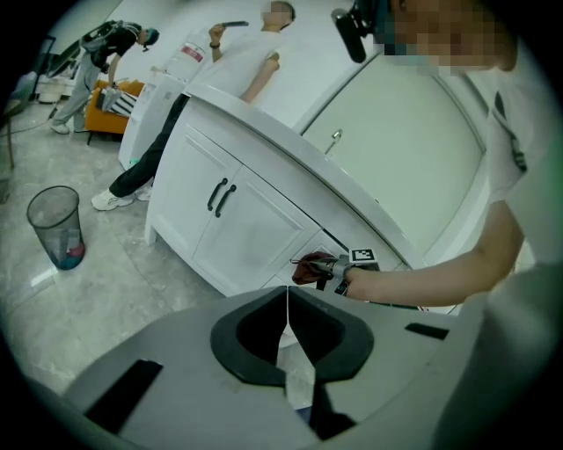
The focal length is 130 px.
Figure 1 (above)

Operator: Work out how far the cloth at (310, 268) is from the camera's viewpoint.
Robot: 377mm.
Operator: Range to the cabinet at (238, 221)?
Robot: 398mm.
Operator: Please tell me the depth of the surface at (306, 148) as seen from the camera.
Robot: 276mm.
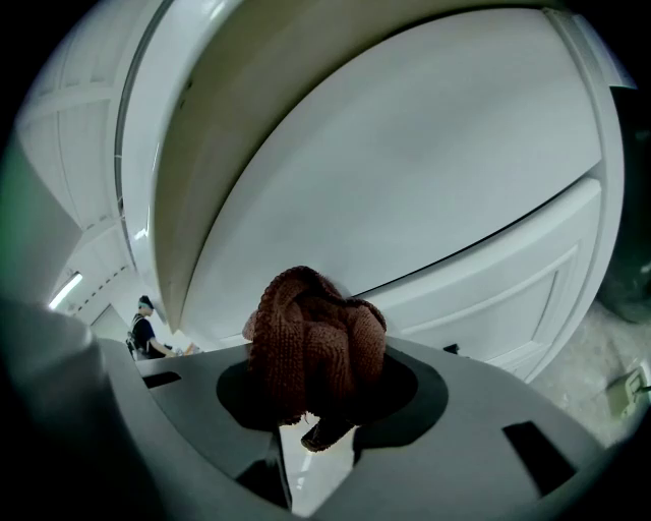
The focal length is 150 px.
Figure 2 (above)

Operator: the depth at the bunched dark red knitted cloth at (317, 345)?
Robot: 68mm.
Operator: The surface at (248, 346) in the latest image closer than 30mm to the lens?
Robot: No.
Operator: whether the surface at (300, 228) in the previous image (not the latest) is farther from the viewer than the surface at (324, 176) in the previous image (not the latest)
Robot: Yes.
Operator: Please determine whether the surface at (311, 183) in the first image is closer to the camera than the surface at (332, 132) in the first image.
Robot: Yes.
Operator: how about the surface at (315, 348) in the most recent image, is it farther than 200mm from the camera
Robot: No.
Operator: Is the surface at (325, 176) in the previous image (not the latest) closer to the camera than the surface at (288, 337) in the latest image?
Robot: No.
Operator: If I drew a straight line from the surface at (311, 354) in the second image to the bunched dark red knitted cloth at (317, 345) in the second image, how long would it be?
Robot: 5mm.
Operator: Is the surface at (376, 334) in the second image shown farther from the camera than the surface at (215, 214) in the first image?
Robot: No.
